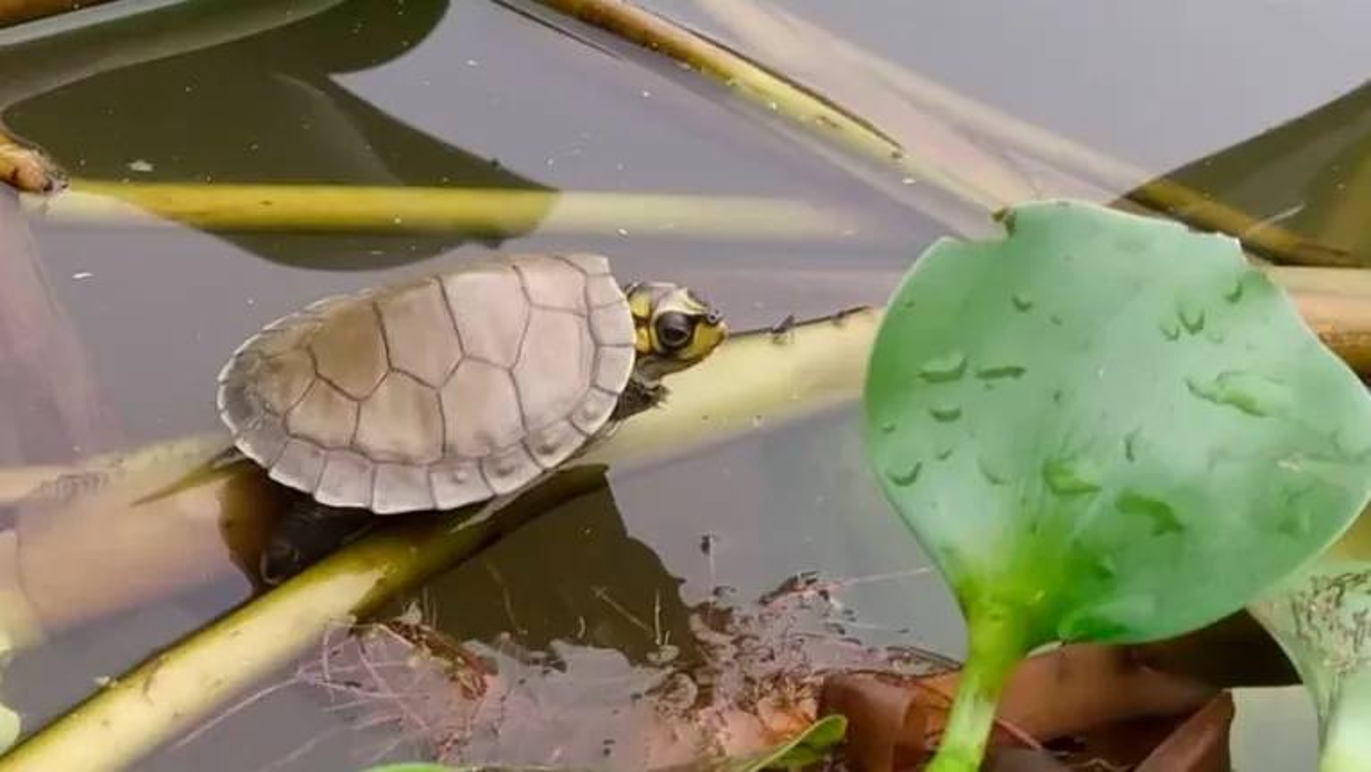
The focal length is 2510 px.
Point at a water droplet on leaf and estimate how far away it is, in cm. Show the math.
Pixel: (1243, 393)
Edge pixels: (1185, 384), (1289, 398)
Size in pixels = √((1289 - 1185)² + (398 - 384)²) = 105 px
Real size ≈ 1.2 cm
Distance = focal length · real size / size in pixels = 2510 · 1.2 / 105 = 28.7 cm
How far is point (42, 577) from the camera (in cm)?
37.3
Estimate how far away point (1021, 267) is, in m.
0.297
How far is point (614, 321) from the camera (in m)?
0.425
